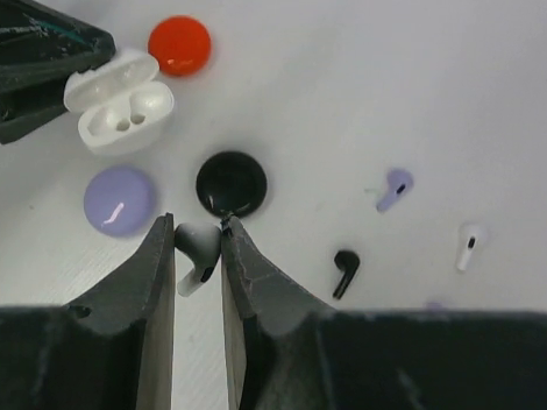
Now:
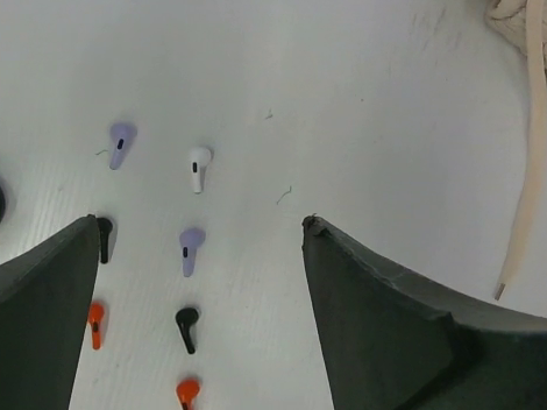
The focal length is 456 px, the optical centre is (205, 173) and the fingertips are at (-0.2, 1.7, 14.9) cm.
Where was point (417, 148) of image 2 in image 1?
out of view
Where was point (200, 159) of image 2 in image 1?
[478, 237]
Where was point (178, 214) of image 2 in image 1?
[430, 282]
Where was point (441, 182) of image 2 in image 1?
out of view
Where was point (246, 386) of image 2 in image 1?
out of view
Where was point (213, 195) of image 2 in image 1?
[476, 279]
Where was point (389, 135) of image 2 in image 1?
out of view
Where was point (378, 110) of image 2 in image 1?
out of view
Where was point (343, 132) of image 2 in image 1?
out of view
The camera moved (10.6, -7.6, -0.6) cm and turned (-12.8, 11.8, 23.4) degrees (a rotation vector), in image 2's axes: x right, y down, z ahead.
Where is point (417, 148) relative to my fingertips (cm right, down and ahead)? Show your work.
Match in image 1: out of view, so can't triangulate
Depth by eye ≈ 33.8 cm
Right of the camera = (x - centre x) × depth / focal length = (417 - 205) × 33.8 / 456 = 15.7 cm
Down from the camera = (y - centre y) × depth / focal length = (148 - 173) × 33.8 / 456 = -1.9 cm
Offset = (right, down, depth) - fingertips = (15.7, -1.9, 33.8) - (-0.2, 1.7, 14.9) = (15.9, -3.6, 18.9) cm
Between the fingers? no
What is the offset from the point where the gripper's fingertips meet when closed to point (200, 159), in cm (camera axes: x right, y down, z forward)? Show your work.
Match in image 1: (478, 237)
Lens distortion: small
With the camera's turn undone = (478, 237) rotated by (12.8, -11.8, -23.4) degrees = (351, 49)
Shift in x = 351 - 200 = 151 px
Pixels from centre = 351 - 205 = 146 px
Depth = (focal length × move right - pixels from centre × move ahead) / shift = (456 × 10.6 - 146 × (-0.6)) / 151 = (4833.6 - (-87.6)) / 151 = 4921.2 / 151 = 32.6 cm
Right of the camera = (x - centre x) × depth / focal length = (200 - 205) × 32.6 / 456 = -0.4 cm
Down from the camera = (y - centre y) × depth / focal length = (159 - 173) × 32.6 / 456 = -1.0 cm
Offset = (right, down, depth) - fingertips = (-0.4, -1.0, 32.6) - (-0.2, 1.7, 14.9) = (-0.2, -2.7, 17.7) cm
Between the fingers? no
